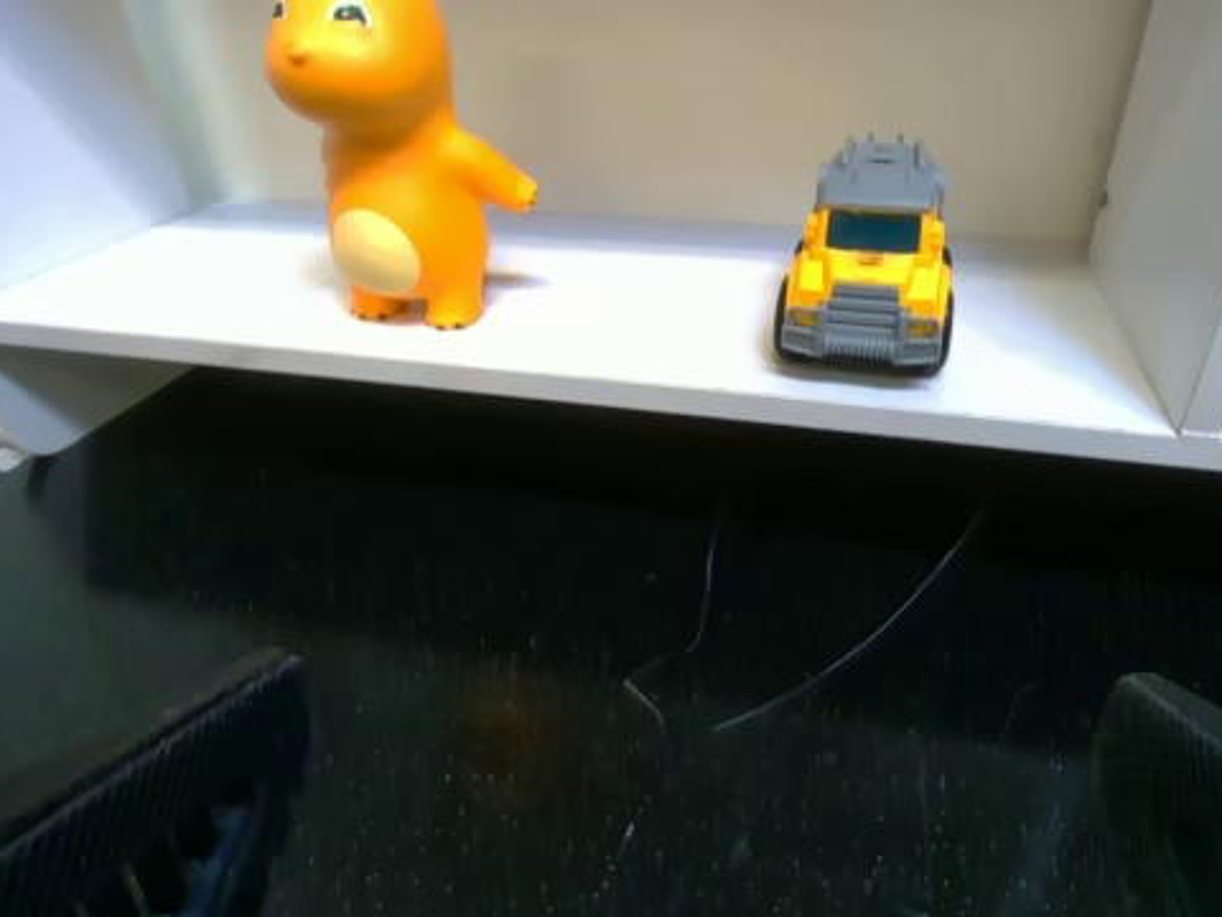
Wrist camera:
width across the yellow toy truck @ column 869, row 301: 52 mm
